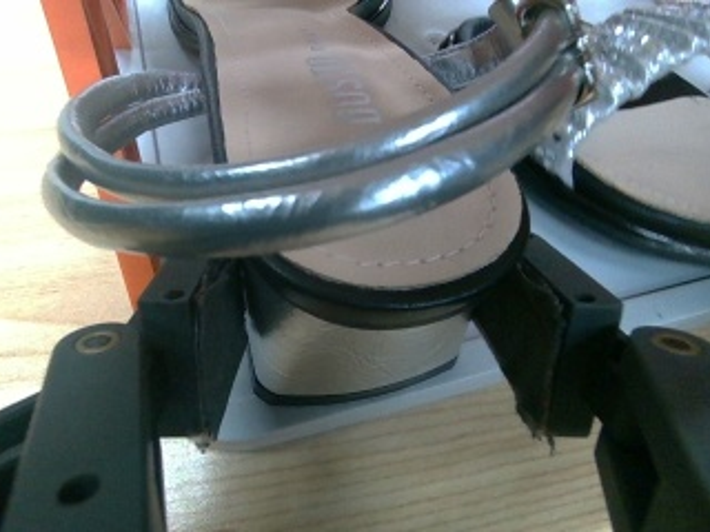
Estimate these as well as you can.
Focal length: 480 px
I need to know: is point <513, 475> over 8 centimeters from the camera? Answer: Yes
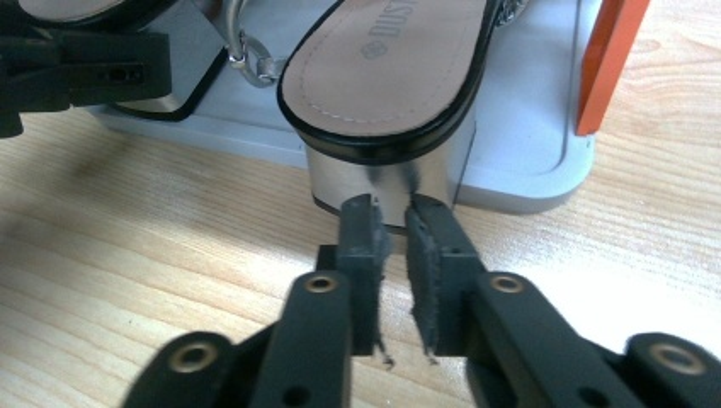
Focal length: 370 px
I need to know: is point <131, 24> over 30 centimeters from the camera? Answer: No
